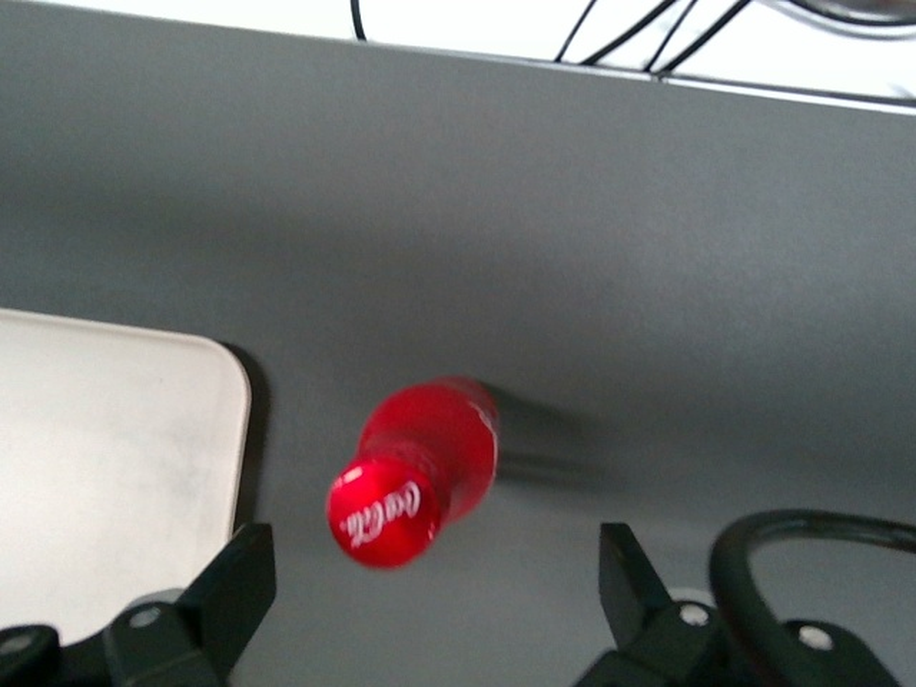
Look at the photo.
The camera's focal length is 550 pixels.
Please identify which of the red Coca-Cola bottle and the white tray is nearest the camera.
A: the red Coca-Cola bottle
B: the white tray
A
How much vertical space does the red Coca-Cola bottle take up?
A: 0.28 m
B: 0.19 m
B
